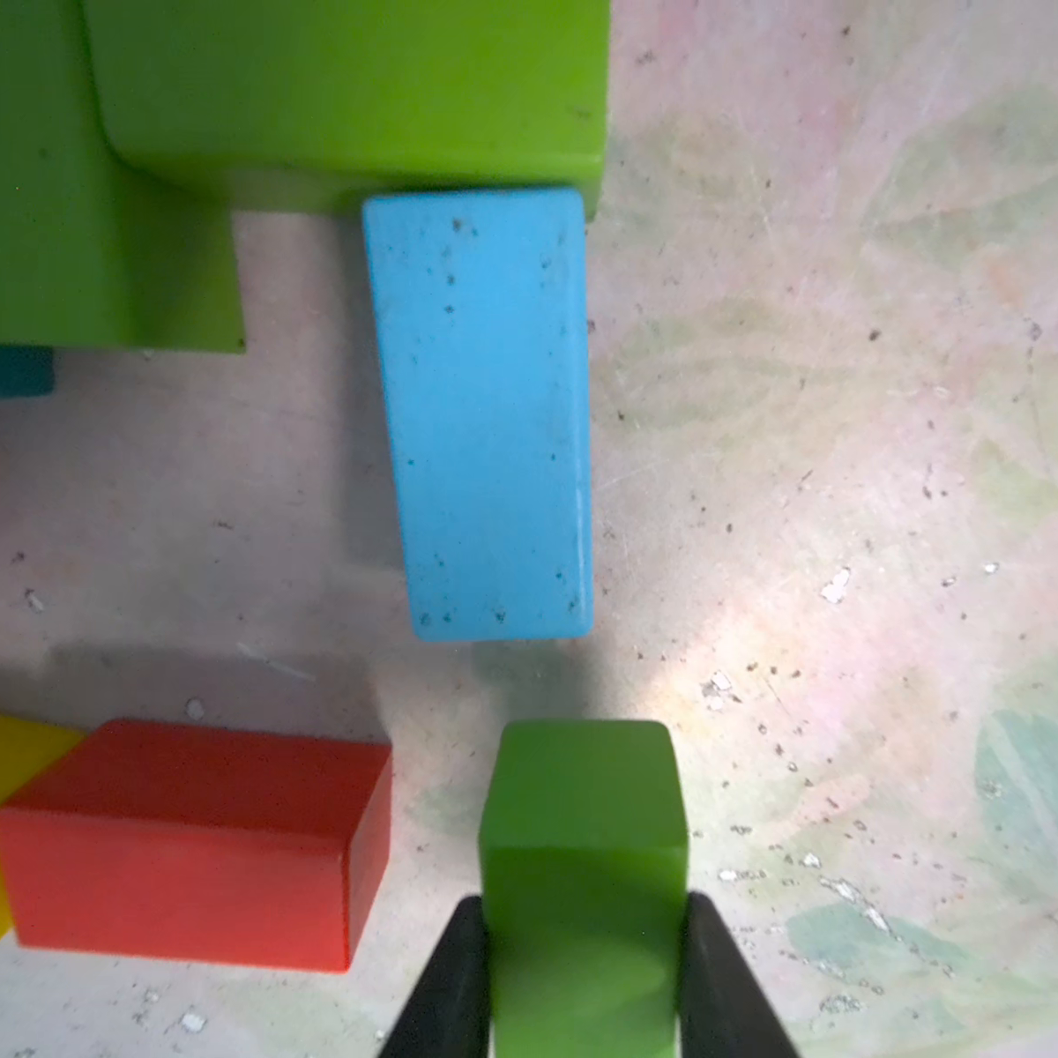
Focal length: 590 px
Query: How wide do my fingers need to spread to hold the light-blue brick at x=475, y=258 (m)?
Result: About 0.03 m across.
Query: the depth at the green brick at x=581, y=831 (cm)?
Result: Maybe 8 cm.
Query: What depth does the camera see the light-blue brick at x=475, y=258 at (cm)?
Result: Maybe 7 cm.
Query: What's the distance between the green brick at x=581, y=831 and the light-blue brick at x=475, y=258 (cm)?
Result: Just about 7 cm.
